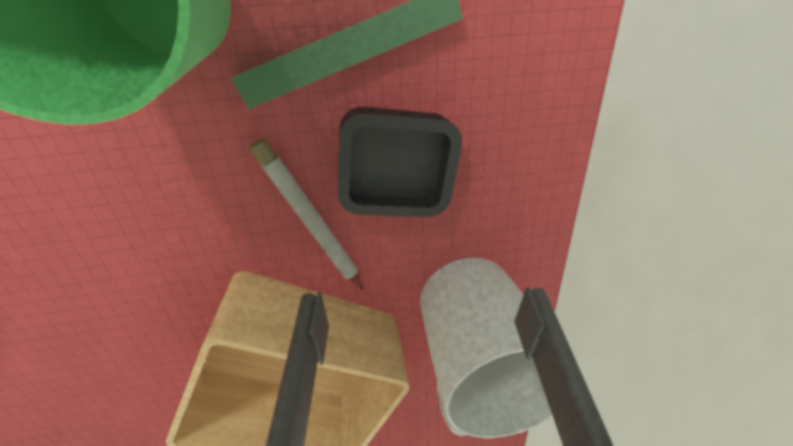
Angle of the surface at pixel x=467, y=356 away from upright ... 1 deg
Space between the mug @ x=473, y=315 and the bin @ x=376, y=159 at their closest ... 6 centimeters
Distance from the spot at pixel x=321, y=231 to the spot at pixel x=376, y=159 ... 6 centimeters
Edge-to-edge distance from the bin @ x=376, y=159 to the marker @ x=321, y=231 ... 2 centimeters
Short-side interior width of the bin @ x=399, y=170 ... 5 centimeters
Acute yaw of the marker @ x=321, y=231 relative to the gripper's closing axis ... 65 deg
